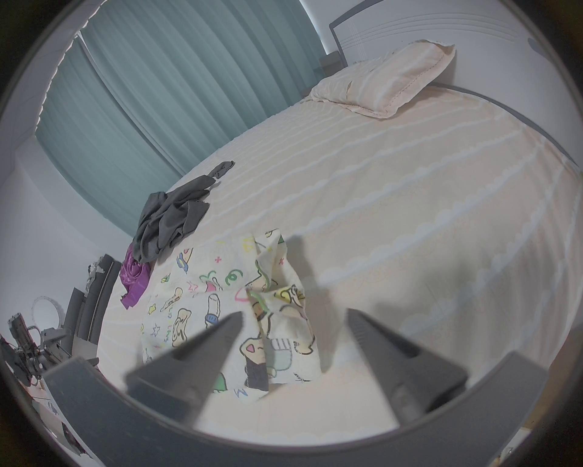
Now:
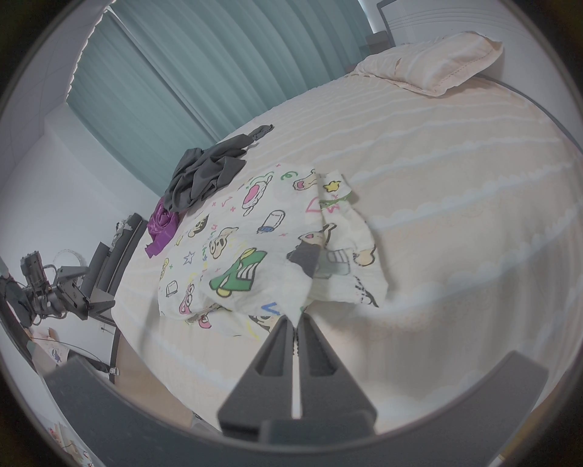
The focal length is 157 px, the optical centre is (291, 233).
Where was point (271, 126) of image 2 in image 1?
[232, 162]
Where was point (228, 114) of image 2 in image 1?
[190, 146]
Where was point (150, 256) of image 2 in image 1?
[127, 307]
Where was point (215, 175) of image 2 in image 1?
[180, 223]
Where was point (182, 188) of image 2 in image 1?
[149, 237]
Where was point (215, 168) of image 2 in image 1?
[179, 215]
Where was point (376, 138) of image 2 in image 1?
[329, 177]
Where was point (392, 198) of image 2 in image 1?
[346, 246]
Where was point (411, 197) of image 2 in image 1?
[364, 243]
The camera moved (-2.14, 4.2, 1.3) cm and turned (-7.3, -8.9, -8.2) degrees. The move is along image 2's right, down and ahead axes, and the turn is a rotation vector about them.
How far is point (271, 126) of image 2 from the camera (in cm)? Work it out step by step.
Match in image 1: (232, 162)
Lens distortion: too large to triangulate
Depth by eye ~ 53.0 cm
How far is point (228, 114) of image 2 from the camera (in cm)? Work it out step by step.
Match in image 1: (190, 146)
Lens distortion: too large to triangulate
Depth by eye ~ 122.5 cm
